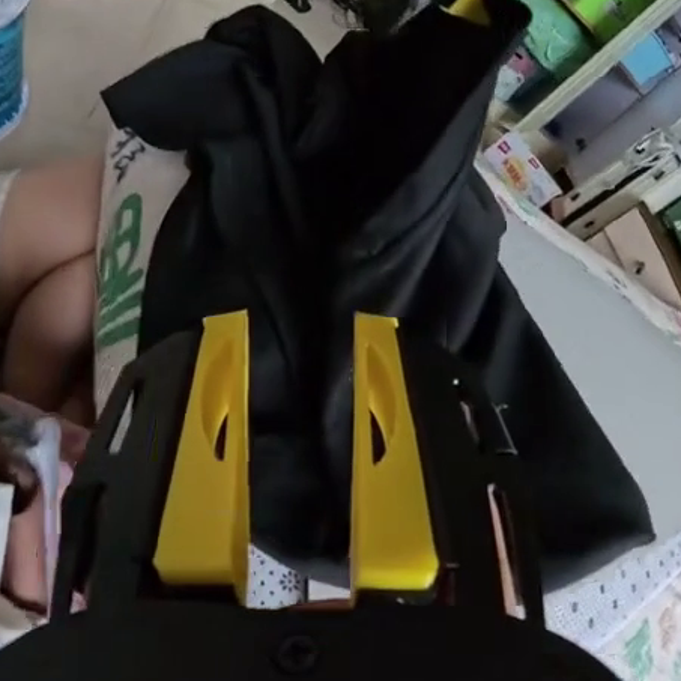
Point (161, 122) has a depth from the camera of two hundred ninety millimetres.
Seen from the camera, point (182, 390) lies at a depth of eighty-eight millimetres.
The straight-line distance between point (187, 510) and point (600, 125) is three thousand two hundred six millimetres.
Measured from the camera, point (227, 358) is ninety-eight millimetres away.
